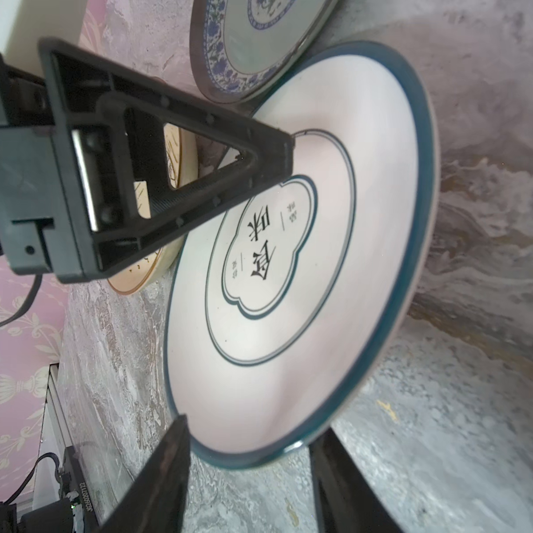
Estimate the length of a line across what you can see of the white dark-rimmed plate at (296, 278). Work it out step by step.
Physical span ~ 14.3 cm
Opposite edges: (197, 454), (410, 67)
Apparent span = sqrt((410 - 197)**2 + (454 - 67)**2) = 442 px
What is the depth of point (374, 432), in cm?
12.9
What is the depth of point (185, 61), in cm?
27.9
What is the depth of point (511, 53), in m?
0.104
